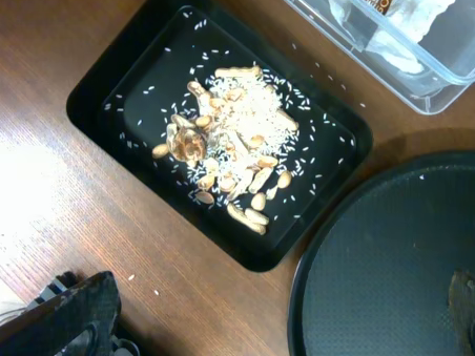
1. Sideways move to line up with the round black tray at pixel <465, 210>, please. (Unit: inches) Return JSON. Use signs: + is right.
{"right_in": 7.6}
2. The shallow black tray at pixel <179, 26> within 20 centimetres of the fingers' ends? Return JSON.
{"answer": false}
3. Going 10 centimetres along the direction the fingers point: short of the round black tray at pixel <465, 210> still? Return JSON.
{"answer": true}
